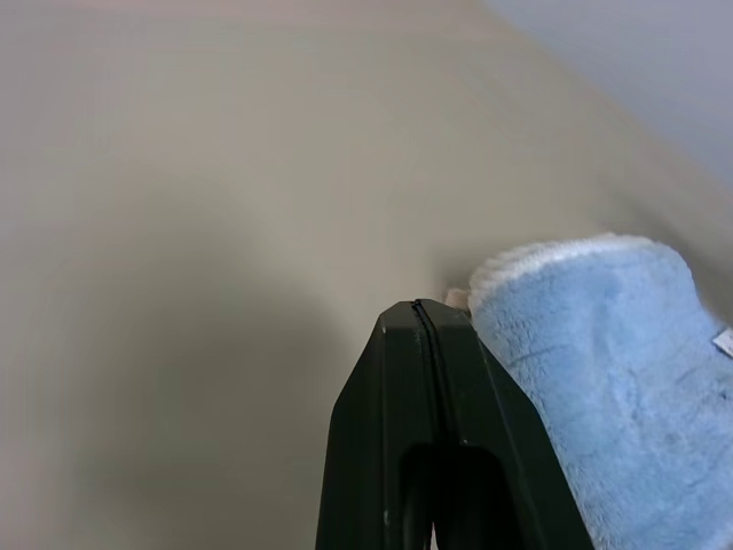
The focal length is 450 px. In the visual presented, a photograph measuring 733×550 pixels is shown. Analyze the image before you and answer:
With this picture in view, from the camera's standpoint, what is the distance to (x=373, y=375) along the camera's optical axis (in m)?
0.07

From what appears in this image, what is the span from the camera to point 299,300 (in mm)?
159

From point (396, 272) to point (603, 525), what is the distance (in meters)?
0.11

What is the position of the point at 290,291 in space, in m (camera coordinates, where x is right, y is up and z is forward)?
(-0.027, -0.005, 0.161)

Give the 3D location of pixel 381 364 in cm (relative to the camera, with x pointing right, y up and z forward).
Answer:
(0.2, -1.3, 6.7)

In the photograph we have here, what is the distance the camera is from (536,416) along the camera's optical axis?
6.5 cm

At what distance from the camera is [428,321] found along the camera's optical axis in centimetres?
7.7

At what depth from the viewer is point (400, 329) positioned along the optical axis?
0.07 m

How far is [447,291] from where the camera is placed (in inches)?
7.33

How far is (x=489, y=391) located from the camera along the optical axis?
0.07 meters

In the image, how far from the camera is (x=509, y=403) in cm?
6.5

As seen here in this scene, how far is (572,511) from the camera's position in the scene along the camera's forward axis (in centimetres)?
5.5

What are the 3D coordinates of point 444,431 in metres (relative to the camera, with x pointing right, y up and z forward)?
(0.010, -0.021, 0.060)
